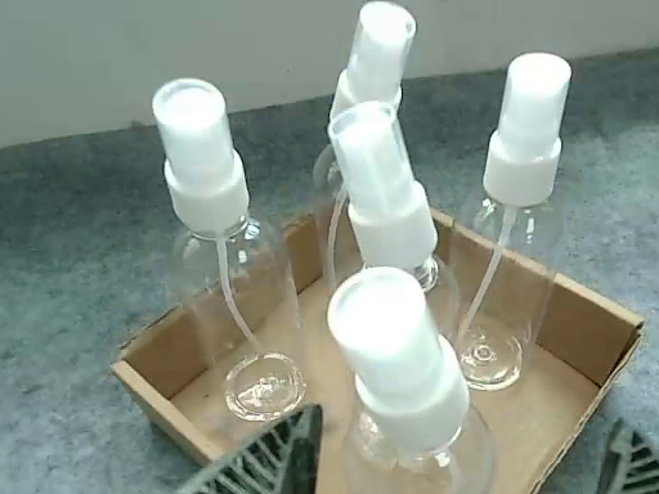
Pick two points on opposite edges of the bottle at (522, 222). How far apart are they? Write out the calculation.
True size ≈ 3.7 cm
Edges: (460, 212), (561, 229)
Size in pixels = sqrt((561 - 460)^2 + (229 - 212)^2) = 102 px
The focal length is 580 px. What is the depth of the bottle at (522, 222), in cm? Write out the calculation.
Distance from the camera = focal length * true size / size in pixels = 580 * 3.7 / 102 = 21.0 cm
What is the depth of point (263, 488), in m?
0.097
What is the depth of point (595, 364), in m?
0.259
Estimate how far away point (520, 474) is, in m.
0.237
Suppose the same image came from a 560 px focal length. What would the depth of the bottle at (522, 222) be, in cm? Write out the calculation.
Distance from the camera = focal length * true size / size in pixels = 560 * 3.7 / 102 = 20.3 cm
